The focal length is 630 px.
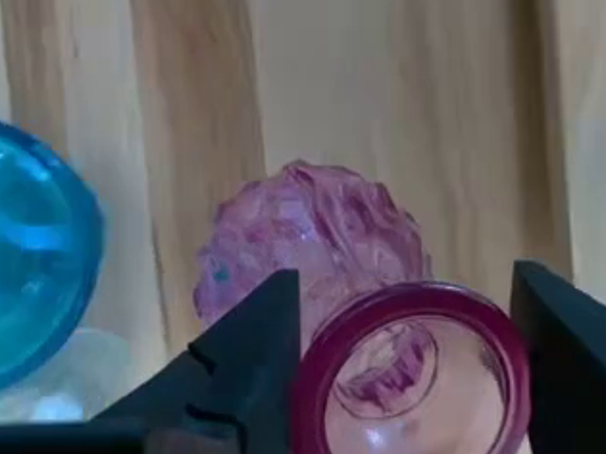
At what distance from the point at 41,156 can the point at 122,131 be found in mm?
78

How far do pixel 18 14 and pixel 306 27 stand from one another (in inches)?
4.12

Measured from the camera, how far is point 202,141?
237 millimetres

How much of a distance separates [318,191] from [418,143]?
0.119m

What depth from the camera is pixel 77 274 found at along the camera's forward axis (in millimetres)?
159

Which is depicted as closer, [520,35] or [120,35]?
[120,35]

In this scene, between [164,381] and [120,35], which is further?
[120,35]

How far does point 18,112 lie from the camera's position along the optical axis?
0.741ft

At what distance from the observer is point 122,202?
0.767 feet

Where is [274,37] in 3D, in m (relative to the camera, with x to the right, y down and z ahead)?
(-0.011, -0.074, 0.239)

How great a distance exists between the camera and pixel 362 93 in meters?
0.246

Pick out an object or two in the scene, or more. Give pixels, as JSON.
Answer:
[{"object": "pink vase", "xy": [314, 254]}]

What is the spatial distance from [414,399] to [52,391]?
0.176 metres

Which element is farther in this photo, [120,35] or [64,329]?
[120,35]

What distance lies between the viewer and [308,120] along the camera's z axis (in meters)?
0.243

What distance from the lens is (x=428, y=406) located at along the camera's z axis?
96 millimetres

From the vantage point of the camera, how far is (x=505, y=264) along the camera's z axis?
0.855 feet

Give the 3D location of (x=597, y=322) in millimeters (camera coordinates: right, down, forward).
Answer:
(38, 12, 80)
